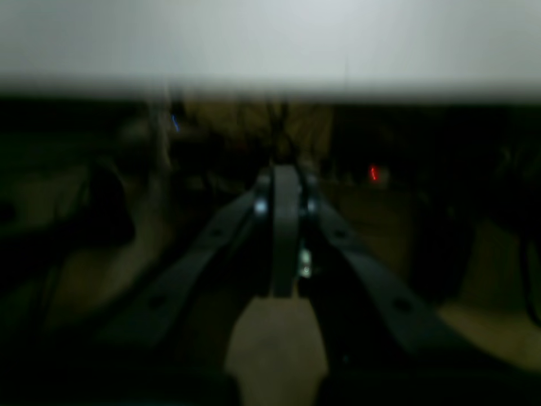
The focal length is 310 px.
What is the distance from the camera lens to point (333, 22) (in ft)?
0.49

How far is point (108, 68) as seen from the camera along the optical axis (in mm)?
188

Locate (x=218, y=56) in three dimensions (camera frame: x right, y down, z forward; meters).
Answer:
(-0.028, -0.081, 0.171)

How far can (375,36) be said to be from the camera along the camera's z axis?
146 mm

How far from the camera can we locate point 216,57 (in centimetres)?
17.1

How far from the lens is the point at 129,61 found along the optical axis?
184 millimetres

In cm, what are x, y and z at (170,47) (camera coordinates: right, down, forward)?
(-5.7, -8.8, 17.5)

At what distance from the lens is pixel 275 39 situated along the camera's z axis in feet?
0.53

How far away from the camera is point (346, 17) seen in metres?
0.15

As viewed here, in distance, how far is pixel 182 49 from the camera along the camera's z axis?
0.17 metres

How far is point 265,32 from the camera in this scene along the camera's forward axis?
6.35 inches

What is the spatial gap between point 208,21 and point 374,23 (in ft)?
0.28

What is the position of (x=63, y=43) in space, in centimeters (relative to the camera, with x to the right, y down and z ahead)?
(-12.8, -9.9, 19.3)
